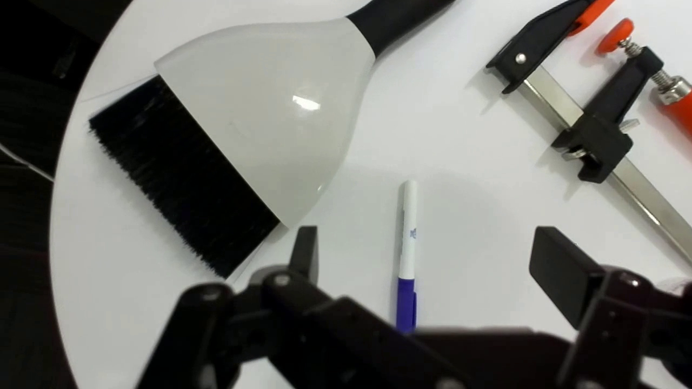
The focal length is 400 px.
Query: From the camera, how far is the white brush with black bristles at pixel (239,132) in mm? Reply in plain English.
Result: The photo places the white brush with black bristles at pixel (239,132) at a depth of 267 millimetres.
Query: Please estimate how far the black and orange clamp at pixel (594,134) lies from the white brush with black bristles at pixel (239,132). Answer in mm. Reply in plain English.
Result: Straight-line distance, the black and orange clamp at pixel (594,134) to the white brush with black bristles at pixel (239,132): 259 millimetres.
